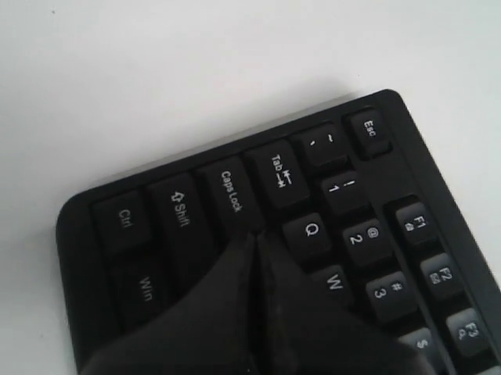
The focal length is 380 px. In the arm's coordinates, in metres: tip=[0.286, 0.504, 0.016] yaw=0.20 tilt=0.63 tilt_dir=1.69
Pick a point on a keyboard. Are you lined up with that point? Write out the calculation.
Keyboard: at (343, 179)
Going straight down, the gripper lands at: (247, 279)
Error right in the image ~ 0.033 m
Error up in the image ~ 0.035 m
Image right, in the arm's axes = (cos(yaw), sin(yaw)) = (cos(0.20), sin(0.20)) = (0.980, 0.199)
Image up, in the arm's axes = (-sin(yaw), cos(yaw)) = (-0.199, 0.980)
Move = error right * image right + error up * image up = 0.033 * (0.980, 0.199) + 0.035 * (-0.199, 0.980) = (0.025, 0.041) m
Goal = tip + move = (0.286, 0.504) + (0.025, 0.041) = (0.311, 0.545) m
Distance to move = sqrt(0.025**2 + 0.041**2) = 0.048 m
Lined up (within 0.02 m)? 0.048 >= 0.02, so no
